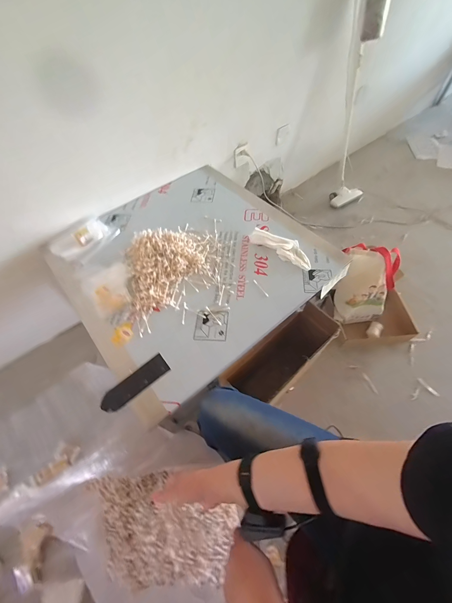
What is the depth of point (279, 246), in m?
0.839
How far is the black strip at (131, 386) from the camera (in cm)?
63.9
